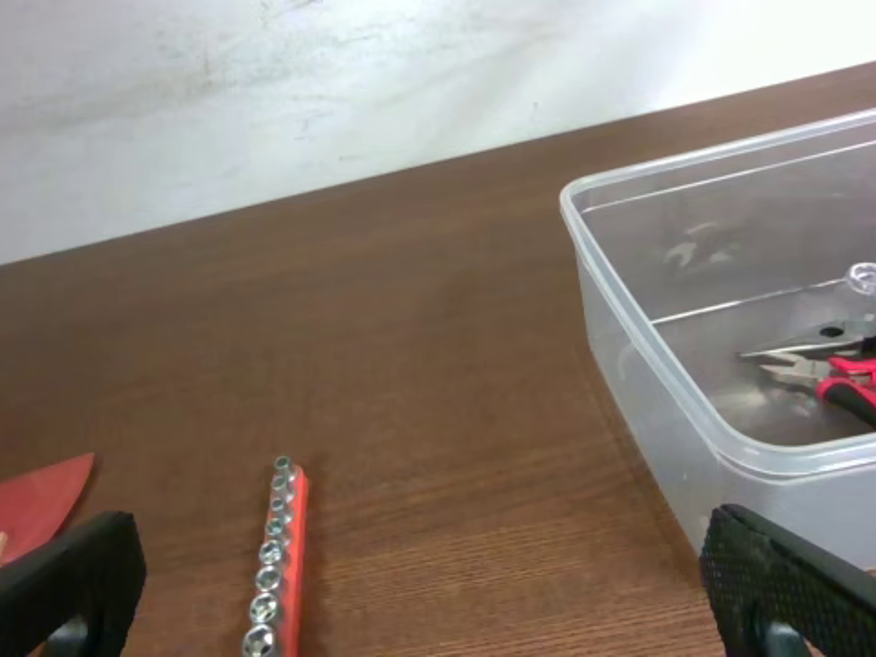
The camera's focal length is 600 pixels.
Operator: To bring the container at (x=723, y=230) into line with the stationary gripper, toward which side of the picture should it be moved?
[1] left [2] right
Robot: 1
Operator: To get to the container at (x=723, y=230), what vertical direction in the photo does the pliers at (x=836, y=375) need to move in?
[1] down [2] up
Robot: 2
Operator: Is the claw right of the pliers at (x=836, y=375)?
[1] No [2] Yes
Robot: 1
